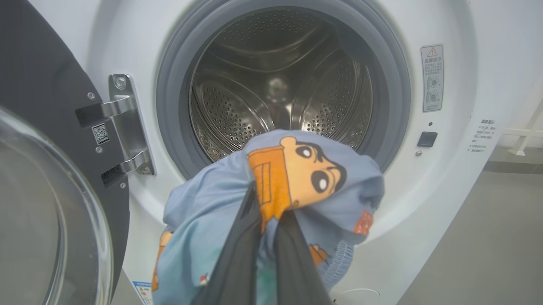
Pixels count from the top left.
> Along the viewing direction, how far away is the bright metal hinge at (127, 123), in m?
Approximately 0.269 meters.
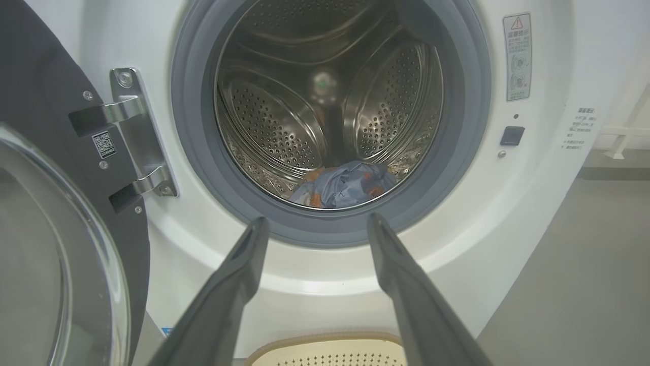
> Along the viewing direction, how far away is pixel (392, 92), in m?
Approximately 0.571 meters.
